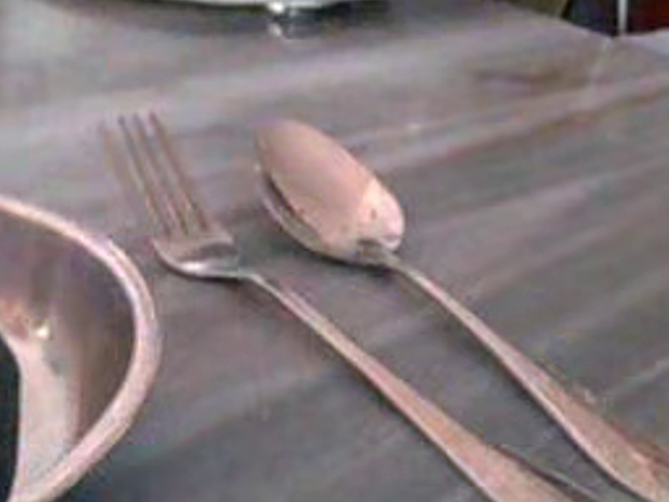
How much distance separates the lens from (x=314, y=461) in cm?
22.4

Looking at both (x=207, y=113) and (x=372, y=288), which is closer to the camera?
(x=372, y=288)

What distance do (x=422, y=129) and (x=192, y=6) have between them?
209 mm

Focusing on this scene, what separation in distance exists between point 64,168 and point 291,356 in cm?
14.1

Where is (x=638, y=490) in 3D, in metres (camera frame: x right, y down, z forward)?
(0.064, 0.051, 0.223)

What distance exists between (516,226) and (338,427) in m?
0.136

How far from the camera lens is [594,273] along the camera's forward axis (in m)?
0.320

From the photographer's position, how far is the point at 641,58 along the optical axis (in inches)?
21.67

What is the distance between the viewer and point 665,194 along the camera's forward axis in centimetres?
38.3

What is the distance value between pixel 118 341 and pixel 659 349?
0.145 m

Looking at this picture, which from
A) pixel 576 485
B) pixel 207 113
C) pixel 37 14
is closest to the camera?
pixel 576 485

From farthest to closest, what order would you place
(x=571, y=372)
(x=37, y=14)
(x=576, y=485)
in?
(x=37, y=14) > (x=571, y=372) > (x=576, y=485)

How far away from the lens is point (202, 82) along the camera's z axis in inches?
18.23

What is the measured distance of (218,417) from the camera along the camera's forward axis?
235 millimetres

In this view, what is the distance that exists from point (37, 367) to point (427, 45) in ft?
1.184

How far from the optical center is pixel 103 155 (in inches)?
14.71

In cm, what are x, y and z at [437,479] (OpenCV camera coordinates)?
(2.2, 4.8, 22.2)

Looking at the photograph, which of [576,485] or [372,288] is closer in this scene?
[576,485]

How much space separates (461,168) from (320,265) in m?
0.103

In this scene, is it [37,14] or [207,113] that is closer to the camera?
[207,113]

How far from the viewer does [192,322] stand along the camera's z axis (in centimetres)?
27.1

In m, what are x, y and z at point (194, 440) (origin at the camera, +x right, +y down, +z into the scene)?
(-0.030, 0.041, 0.226)

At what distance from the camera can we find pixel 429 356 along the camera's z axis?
267 mm
